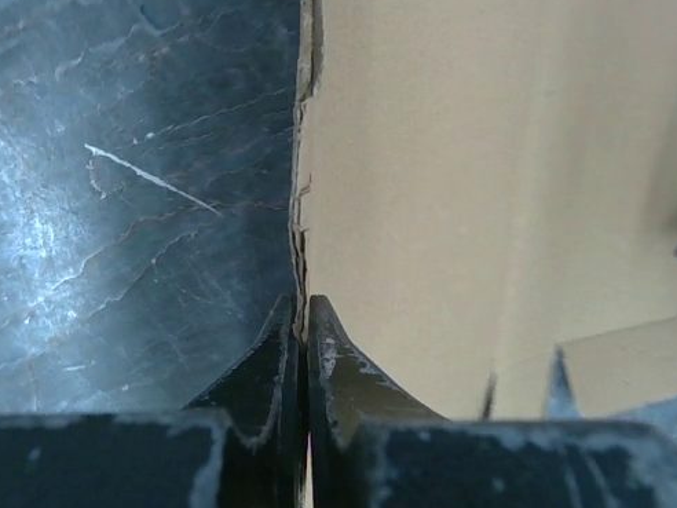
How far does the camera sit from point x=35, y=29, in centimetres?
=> I'd say 20.6 centimetres.
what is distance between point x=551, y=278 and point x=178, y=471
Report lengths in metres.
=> Straight line: 0.355 metres.
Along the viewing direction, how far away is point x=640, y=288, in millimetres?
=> Roughly 391 millimetres from the viewpoint.
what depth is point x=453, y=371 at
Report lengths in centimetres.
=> 34.9 centimetres or so.
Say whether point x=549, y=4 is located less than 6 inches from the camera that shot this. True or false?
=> false
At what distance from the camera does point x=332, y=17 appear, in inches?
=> Maybe 9.6 inches.
